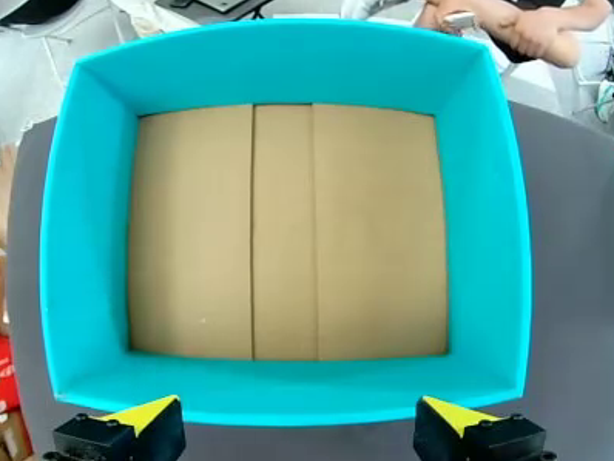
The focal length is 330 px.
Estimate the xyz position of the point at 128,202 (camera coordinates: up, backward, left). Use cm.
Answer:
(3.8, -33.6, 20.4)

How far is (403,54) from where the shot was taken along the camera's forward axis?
0.26 m

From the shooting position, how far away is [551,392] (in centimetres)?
32.1

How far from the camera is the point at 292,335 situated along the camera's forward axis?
32.1 cm

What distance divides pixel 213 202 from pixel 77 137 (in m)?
0.16

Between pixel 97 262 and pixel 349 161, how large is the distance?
0.918ft

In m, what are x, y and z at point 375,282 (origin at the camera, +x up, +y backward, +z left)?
(-0.053, -0.331, -0.072)

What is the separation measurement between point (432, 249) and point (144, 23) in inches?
45.66

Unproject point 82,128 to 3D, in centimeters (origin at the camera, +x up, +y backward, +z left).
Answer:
(10.4, -24.2, 20.6)

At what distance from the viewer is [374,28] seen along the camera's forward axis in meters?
0.23

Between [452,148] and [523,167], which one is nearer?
[452,148]

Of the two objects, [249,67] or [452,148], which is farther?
[452,148]

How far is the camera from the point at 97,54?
0.22 metres

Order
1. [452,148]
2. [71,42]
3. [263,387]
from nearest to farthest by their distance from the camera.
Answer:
[263,387], [452,148], [71,42]

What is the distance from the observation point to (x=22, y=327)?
312 millimetres

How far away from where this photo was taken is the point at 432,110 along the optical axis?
1.145 feet

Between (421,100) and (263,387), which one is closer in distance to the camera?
(263,387)

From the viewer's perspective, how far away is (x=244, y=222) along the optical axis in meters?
0.34

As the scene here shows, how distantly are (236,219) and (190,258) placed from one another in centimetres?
6.4

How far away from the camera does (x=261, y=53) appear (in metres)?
0.26

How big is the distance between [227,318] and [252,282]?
4.5cm

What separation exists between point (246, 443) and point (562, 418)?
461 mm

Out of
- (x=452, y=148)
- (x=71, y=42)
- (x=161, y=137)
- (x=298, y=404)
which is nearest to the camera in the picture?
(x=298, y=404)
